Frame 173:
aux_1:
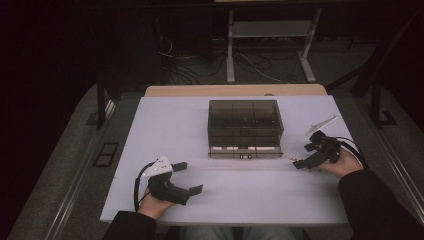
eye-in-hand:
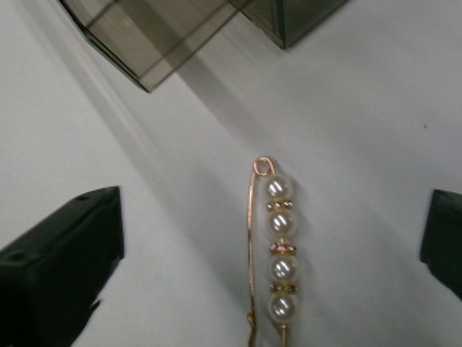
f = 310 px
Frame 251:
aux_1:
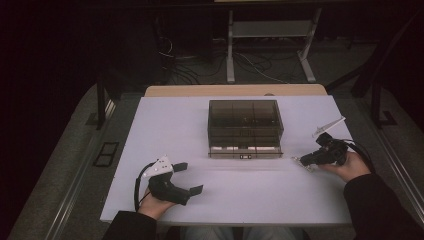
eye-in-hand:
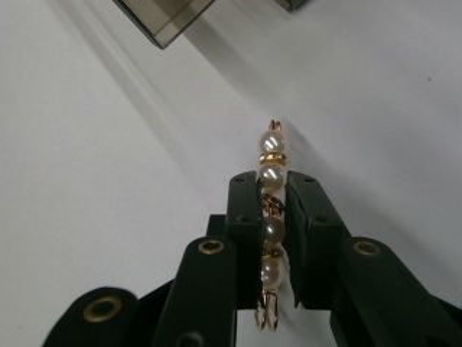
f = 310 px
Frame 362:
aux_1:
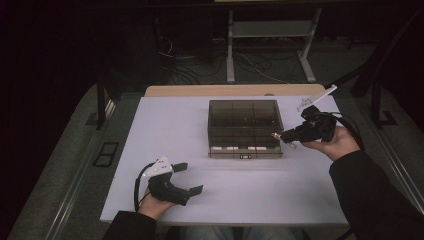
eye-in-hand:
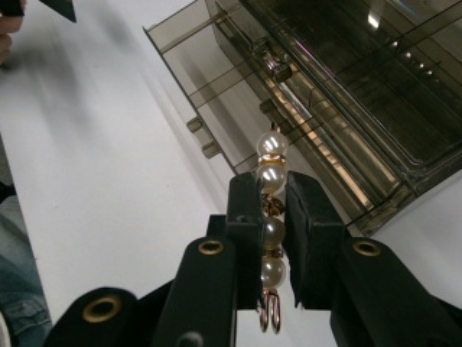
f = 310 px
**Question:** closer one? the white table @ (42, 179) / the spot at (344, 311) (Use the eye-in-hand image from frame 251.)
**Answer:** the spot at (344, 311)

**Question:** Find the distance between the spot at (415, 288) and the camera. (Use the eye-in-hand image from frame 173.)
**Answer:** 10.6 cm

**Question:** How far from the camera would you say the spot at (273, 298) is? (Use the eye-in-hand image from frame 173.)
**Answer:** 11.2 cm

